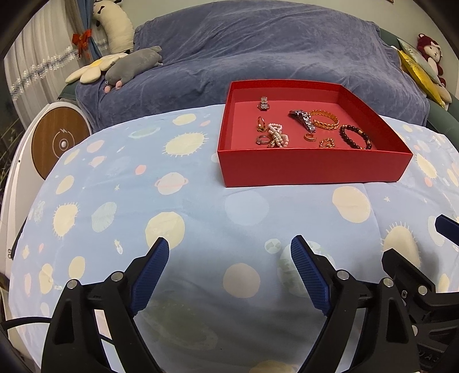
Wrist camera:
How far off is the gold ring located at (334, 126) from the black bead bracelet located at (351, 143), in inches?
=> About 1.8 in
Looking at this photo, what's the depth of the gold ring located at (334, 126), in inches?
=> About 9.4 in
